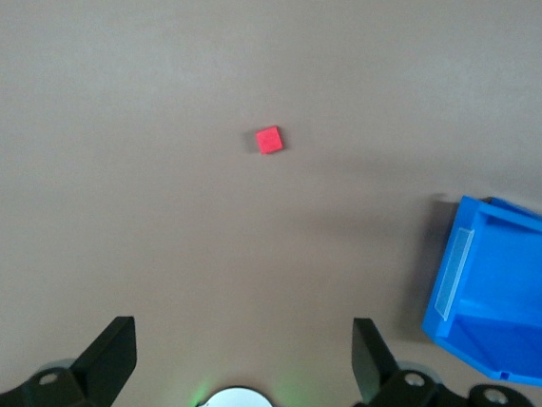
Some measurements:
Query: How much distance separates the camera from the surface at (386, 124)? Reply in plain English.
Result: From the lens, the surface at (386, 124) is about 0.583 meters away.
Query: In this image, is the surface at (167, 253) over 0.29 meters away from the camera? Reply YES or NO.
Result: YES.
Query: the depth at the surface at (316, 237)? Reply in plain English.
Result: From the look of it, the surface at (316, 237) is 0.633 meters from the camera.
